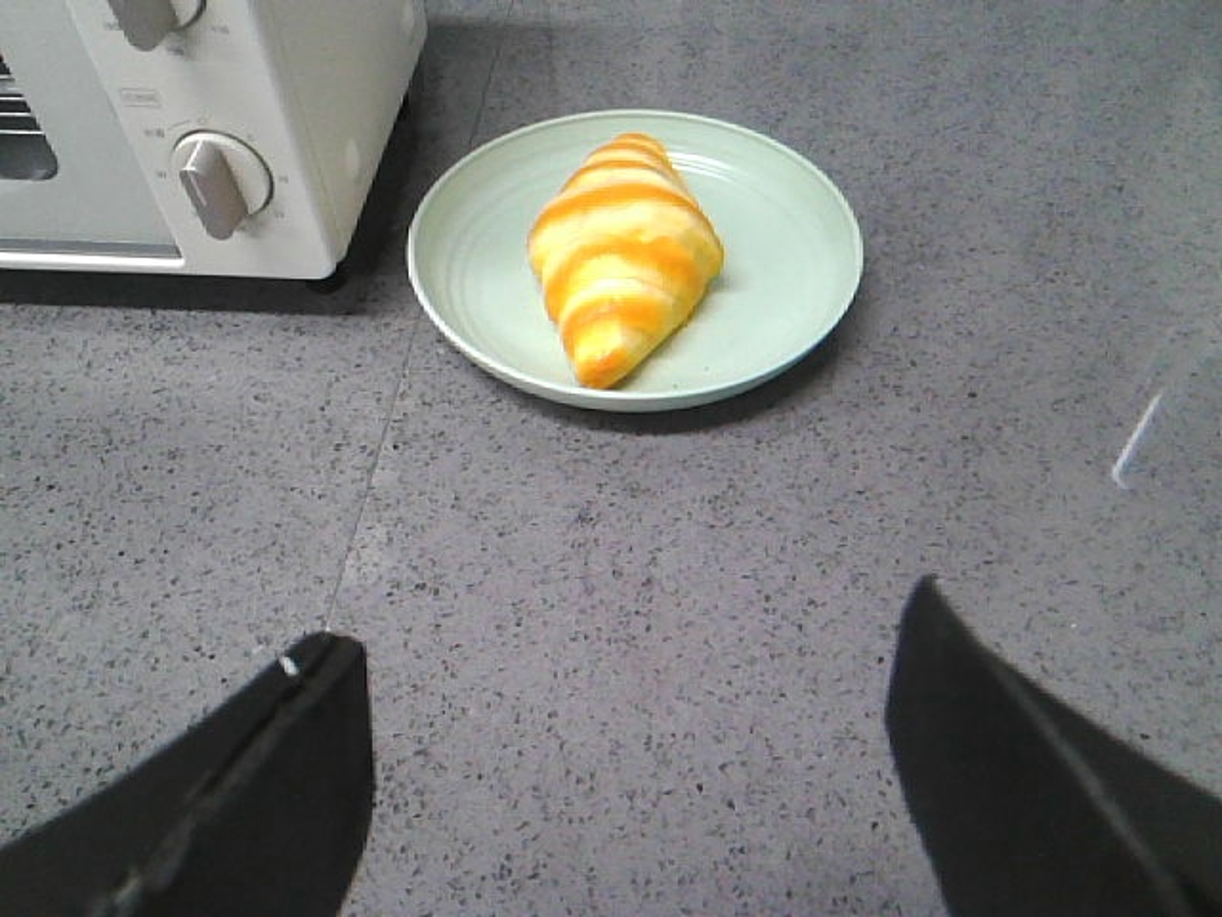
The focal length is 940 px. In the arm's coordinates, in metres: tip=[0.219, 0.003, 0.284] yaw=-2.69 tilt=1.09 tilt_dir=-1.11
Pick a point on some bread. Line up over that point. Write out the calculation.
Bread: at (625, 253)
Going straight down, the gripper lands: below the picture
Offset right in the picture ≈ 0.000 m
Offset up in the picture ≈ 0.252 m
Picture right, in the arm's axes = (cos(yaw), sin(yaw)) = (cos(-2.69), sin(-2.69)) = (-0.900, -0.436)
Picture up, in the arm's axes = (-sin(yaw), cos(yaw)) = (0.436, -0.900)
Move = offset right * picture right + offset up * picture up = 0.000 * (-0.900, -0.436) + 0.252 * (0.436, -0.900) = (0.110, -0.227) m
Target = tip + move = (0.219, 0.003) + (0.110, -0.227) = (0.329, -0.224) m
Length of the move = sqrt(0.110^2 + (-0.227)^2) = 0.252 m
Lined up to begin with (within 0.02 m)? 0.252 >= 0.02, so no
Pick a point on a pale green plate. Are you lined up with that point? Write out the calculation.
Pale green plate: at (783, 291)
Going straight down, the gripper lands: below the picture
Offset right in the picture ≈ 0.070 m
Offset up in the picture ≈ 0.273 m
Picture right, in the arm's axes = (cos(yaw), sin(yaw)) = (cos(-2.69), sin(-2.69)) = (-0.900, -0.436)
Picture up, in the arm's axes = (-sin(yaw), cos(yaw)) = (0.436, -0.900)
Move = offset right * picture right + offset up * picture up = 0.070 * (-0.900, -0.436) + 0.273 * (0.436, -0.900) = (0.056, -0.276) m
Target = tip + move = (0.219, 0.003) + (0.056, -0.276) = (0.275, -0.273) m
Length of the move = sqrt(0.056^2 + (-0.276)^2) = 0.282 m
Lined up (within 0.02 m)? 0.282 >= 0.02, so no
